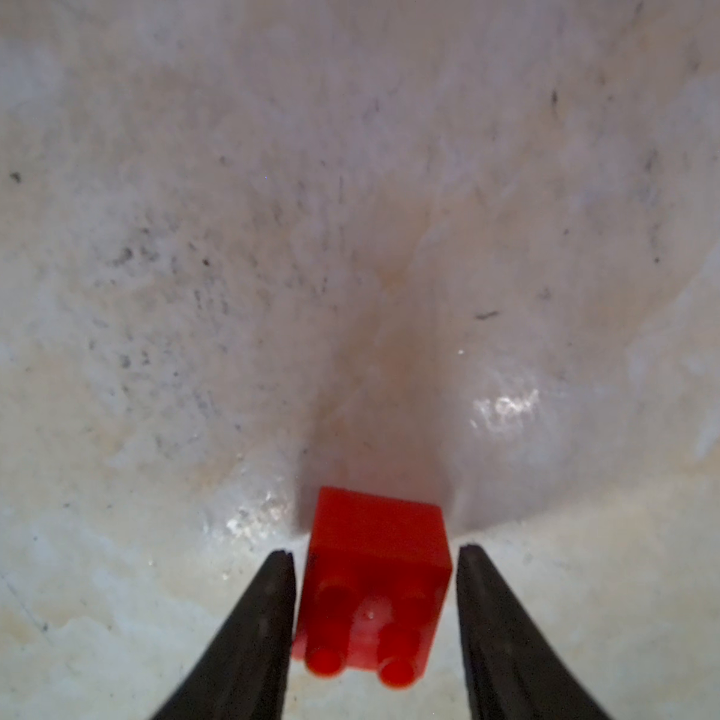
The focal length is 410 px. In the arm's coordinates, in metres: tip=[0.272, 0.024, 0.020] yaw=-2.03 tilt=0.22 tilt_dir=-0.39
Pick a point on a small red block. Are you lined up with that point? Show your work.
Small red block: at (378, 536)
Going straight down, the gripper lands at: (372, 585)
Error right in the picture ≈ 0.001 m
Error up in the picture ≈ 0.014 m
Picture right, in the arm's axes = (cos(yaw), sin(yaw)) = (cos(-2.03), sin(-2.03)) = (-0.443, -0.896)
Picture up, in the arm's axes = (-sin(yaw), cos(yaw)) = (0.896, -0.443)
Move = error right × picture right + error up × picture up = 0.001 × (-0.443, -0.896) + 0.014 × (0.896, -0.443) = (0.012, -0.007) m
Target = tip + move = (0.272, 0.024) + (0.012, -0.007) = (0.284, 0.017) m
Length of the move = √(0.012² + (-0.007)²) = 0.014 m
Lined up (within 0.02 m)? 0.014 < 0.02, so yes
